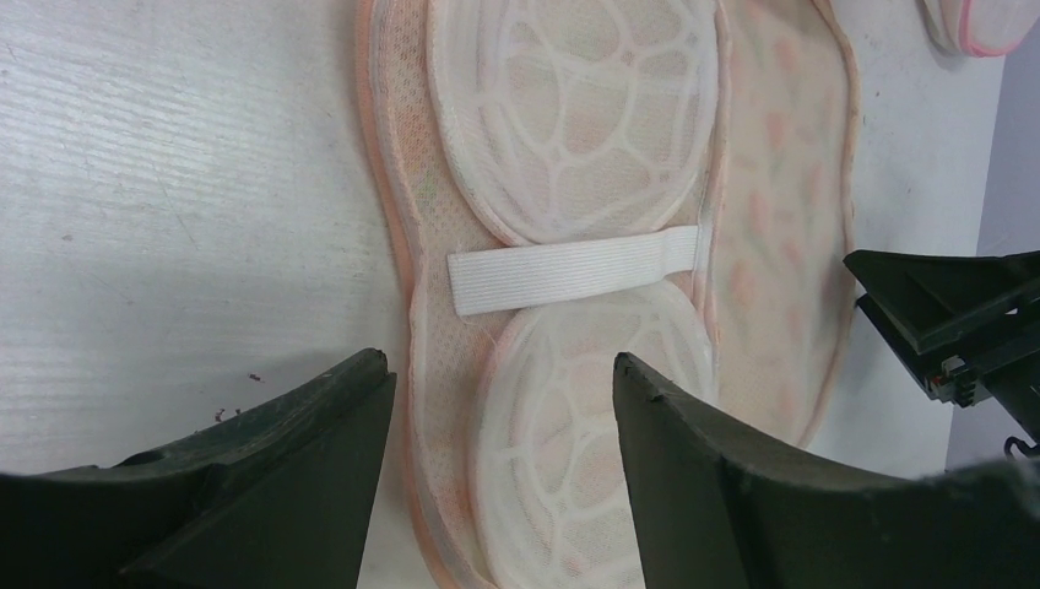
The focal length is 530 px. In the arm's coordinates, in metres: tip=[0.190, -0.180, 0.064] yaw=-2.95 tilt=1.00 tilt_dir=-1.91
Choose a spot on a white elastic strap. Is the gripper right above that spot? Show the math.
White elastic strap: at (507, 279)
Where the gripper would land: (425, 342)
Error right in the image ≈ 0.032 m
Error up in the image ≈ 0.021 m
Image right, in the arm's axes = (cos(yaw), sin(yaw)) = (cos(-2.95), sin(-2.95)) = (-0.982, -0.190)
Image up, in the arm's axes = (-sin(yaw), cos(yaw)) = (0.190, -0.982)
Move = error right · image right + error up · image up = 0.032 · (-0.982, -0.190) + 0.021 · (0.190, -0.982) = (-0.027, -0.027) m
New position = tip + move = (0.190, -0.180) + (-0.027, -0.027) = (0.163, -0.207) m
Distance to move = √((-0.027)² + (-0.027)²) = 0.038 m
Lined up (within 0.02 m)? 0.038 ≥ 0.02, so no
